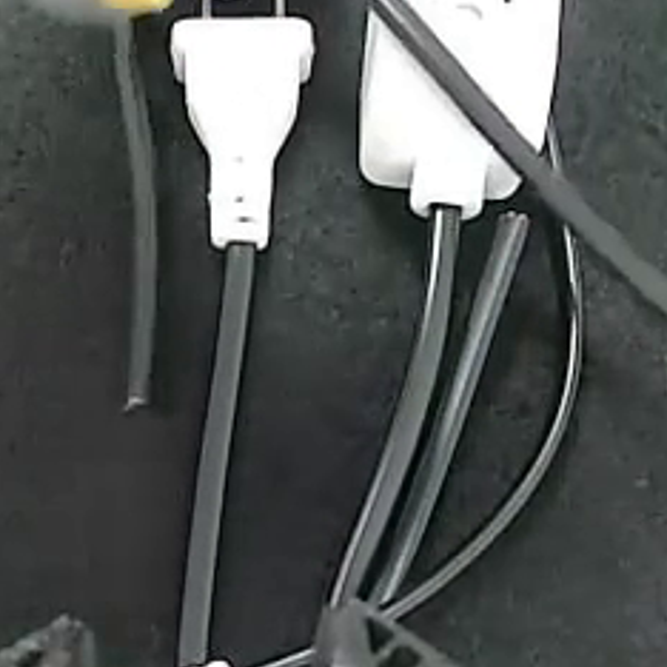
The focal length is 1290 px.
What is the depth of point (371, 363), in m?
0.214
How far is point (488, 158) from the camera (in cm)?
20.4
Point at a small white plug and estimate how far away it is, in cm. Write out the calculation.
Pixel: (240, 66)
Endpoints: (242, 18), (242, 240)
Apparent size = 240 - 18 = 222 px
Actual size ~ 3.7 cm
Distance = focal length * actual size / apparent size = 1290 * 3.7 / 222 = 21.5 cm
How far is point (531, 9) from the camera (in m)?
0.206
